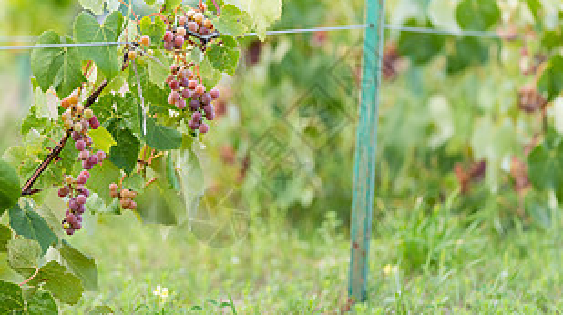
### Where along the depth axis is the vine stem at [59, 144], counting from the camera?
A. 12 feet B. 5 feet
B.

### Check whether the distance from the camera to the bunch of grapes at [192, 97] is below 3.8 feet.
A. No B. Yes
A.

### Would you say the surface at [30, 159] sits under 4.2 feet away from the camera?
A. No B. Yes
A.

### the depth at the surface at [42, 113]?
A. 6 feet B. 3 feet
A.

